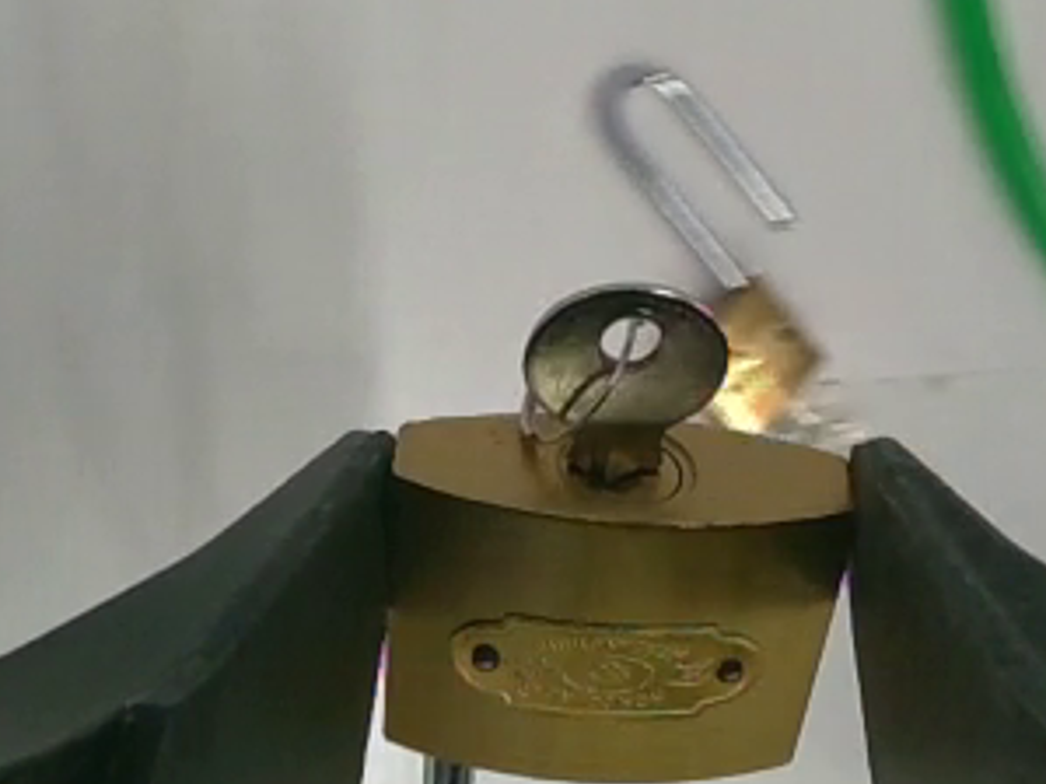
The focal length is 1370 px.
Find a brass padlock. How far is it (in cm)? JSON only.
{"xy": [617, 565], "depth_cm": 14.1}
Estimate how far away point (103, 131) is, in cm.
26.6
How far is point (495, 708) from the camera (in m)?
0.147
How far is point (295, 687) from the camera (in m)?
0.104
